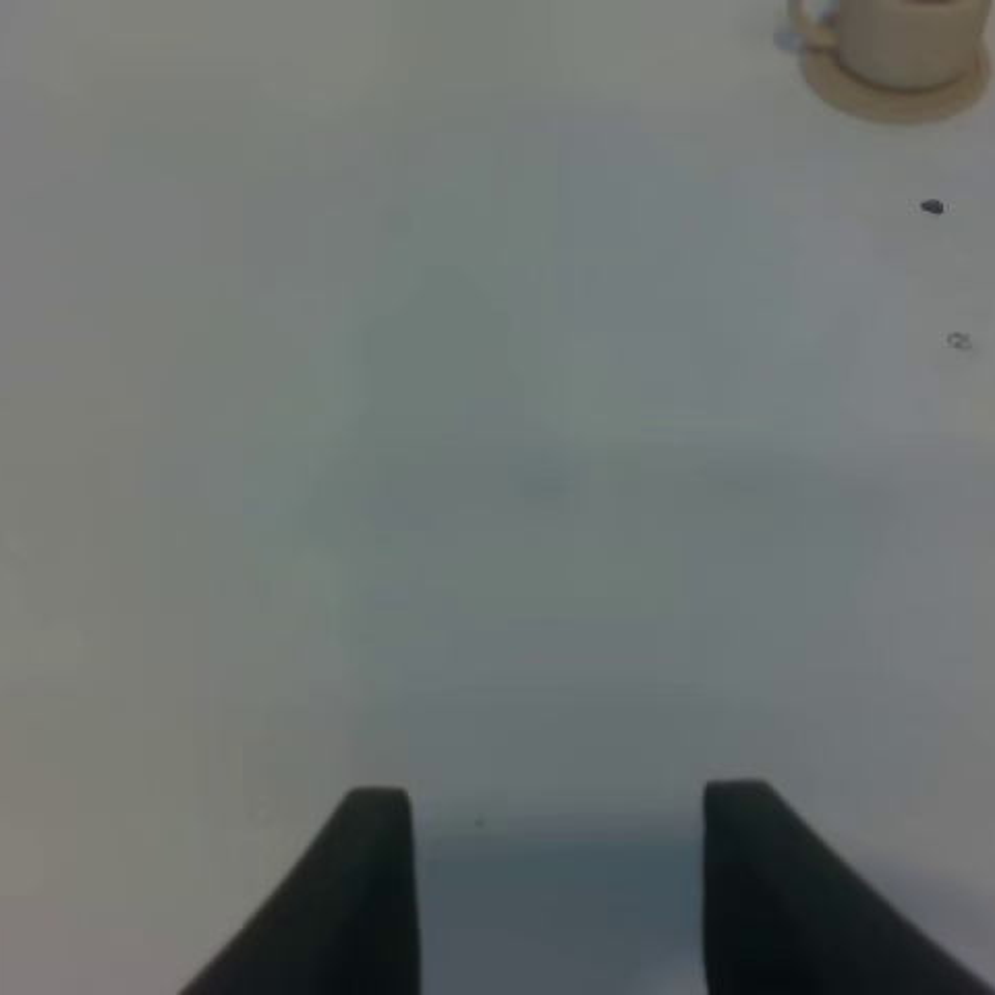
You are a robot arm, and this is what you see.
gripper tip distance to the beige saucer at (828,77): 0.44 m.
